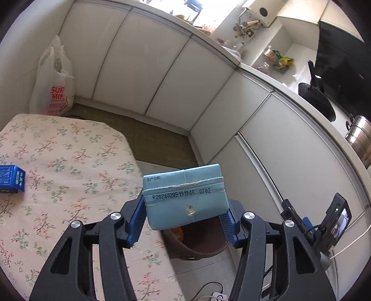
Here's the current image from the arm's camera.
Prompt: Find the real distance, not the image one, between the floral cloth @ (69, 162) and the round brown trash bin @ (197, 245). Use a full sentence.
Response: Going straight from the floral cloth @ (69, 162) to the round brown trash bin @ (197, 245) covers 0.502 metres.

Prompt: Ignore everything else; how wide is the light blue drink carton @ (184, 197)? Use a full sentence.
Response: The light blue drink carton @ (184, 197) is roughly 0.035 metres across.

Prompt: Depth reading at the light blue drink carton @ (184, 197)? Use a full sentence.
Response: Along the camera's viewing axis, the light blue drink carton @ (184, 197) is 0.086 metres out.

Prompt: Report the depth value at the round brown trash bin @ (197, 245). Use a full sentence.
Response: The estimated depth of the round brown trash bin @ (197, 245) from the camera is 0.451 metres.

